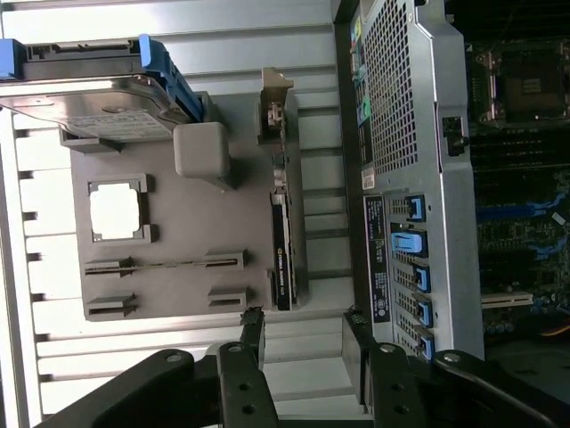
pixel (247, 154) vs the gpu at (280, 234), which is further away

Pixel (247, 154)

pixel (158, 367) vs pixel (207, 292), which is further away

Pixel (207, 292)

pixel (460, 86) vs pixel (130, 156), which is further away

Pixel (130, 156)

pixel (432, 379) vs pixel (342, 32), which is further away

Pixel (342, 32)

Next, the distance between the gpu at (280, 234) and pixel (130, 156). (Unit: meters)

0.17 metres

